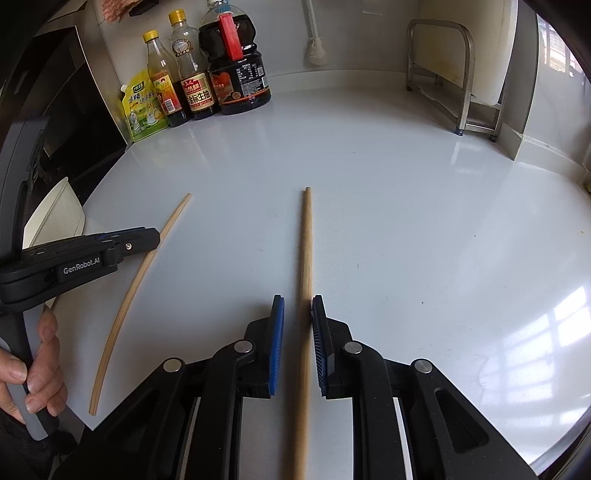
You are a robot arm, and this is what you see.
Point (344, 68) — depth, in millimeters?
approx. 337 millimeters
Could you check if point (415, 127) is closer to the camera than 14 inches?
yes
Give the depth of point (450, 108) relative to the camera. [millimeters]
approx. 229 millimeters
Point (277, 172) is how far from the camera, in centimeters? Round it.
approx. 21 centimeters
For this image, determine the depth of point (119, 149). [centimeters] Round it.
approx. 41 centimeters
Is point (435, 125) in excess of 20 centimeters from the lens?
yes
